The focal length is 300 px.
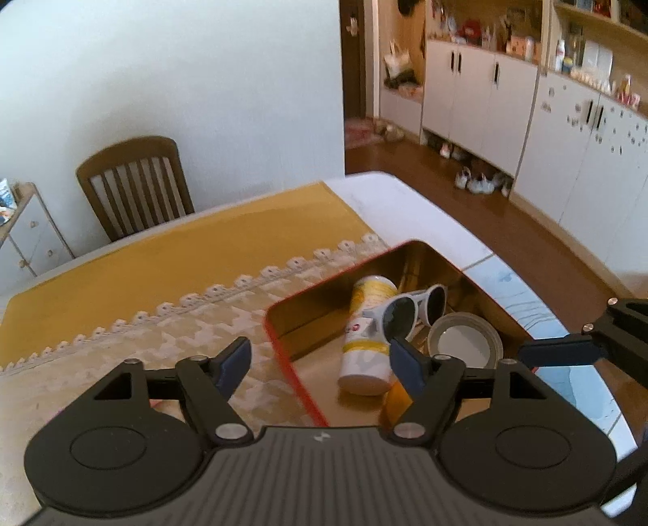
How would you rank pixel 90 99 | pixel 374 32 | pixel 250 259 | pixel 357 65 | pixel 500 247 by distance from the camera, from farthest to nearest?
pixel 357 65 > pixel 374 32 > pixel 500 247 > pixel 90 99 > pixel 250 259

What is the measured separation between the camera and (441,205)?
1.73 meters

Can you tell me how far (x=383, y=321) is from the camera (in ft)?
0.74

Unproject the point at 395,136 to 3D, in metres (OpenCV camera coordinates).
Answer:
(0.654, -1.175, 2.422)

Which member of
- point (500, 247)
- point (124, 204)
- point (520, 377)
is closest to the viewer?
point (520, 377)

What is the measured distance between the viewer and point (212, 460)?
0.05 meters

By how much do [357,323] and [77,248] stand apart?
124.8cm

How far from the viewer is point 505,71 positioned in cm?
130.3

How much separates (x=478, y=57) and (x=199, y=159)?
182.5 centimetres

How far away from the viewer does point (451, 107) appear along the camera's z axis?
1.86 metres

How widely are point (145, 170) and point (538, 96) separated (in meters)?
1.99

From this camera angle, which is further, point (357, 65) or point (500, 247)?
point (357, 65)

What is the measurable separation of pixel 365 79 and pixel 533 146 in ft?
5.78

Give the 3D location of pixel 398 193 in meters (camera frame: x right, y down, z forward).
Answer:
(0.128, -0.127, 0.482)

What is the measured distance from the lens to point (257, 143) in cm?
107.1

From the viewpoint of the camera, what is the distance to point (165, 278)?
36.5 cm

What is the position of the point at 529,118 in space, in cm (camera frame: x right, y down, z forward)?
(123.8, -89.9, 131.5)

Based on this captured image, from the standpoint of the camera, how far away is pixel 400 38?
2140mm

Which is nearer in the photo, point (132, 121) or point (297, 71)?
point (132, 121)

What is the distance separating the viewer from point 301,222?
0.43m

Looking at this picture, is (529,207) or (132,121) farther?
(529,207)

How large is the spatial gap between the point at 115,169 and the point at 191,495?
44.47 inches

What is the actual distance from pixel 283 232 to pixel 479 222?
1.54 metres
